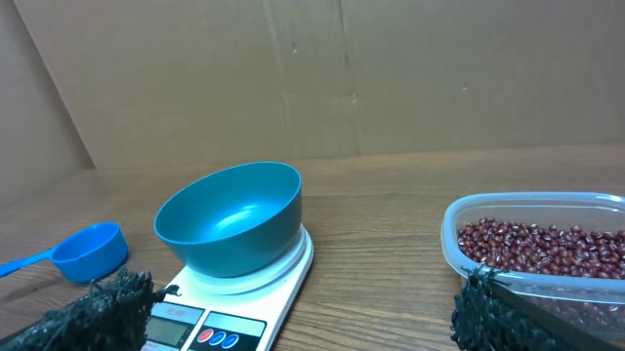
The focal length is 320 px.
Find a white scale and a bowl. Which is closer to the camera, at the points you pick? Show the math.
White scale: pixel (227, 313), depth: about 30.9 cm
Bowl: pixel (227, 223), depth: about 41.9 cm
Depths: 30.9 < 41.9
Answer: white scale
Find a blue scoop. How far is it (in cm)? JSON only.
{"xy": [90, 253], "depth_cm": 41.4}
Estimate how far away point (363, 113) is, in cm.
60.7
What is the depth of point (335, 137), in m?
0.647
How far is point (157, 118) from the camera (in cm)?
77.6
